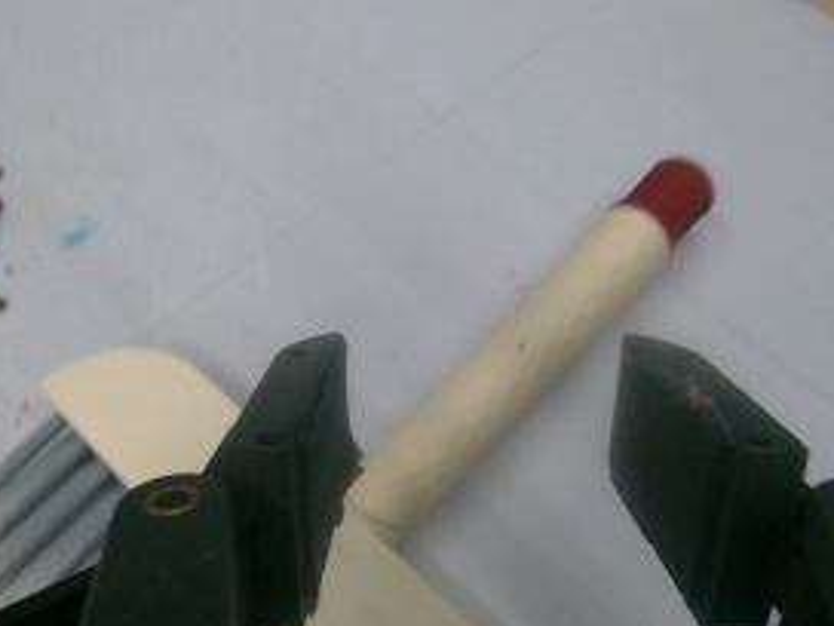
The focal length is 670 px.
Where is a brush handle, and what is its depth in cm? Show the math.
Position in the image: (531, 360)
Endpoints: (506, 317), (563, 373)
Span in pixels = sqrt((563 - 506)^2 + (373 - 317)^2) = 80 px
Real span ≈ 2.1 cm
Depth = focal length * real span / span in pixels = 670 * 2.1 / 80 = 17.6 cm
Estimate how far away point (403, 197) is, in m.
0.22
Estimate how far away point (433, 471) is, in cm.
16.2
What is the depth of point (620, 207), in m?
0.19
